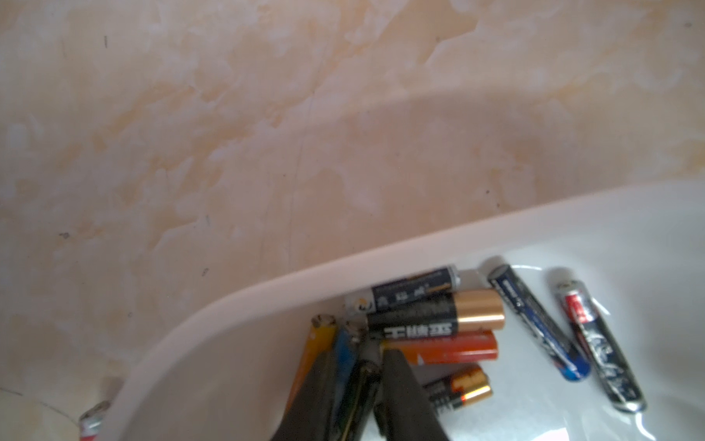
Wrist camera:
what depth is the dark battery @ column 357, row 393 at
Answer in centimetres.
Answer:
9.5
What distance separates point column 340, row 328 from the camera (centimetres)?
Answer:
10.3
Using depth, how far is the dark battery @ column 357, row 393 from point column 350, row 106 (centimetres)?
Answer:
10.9
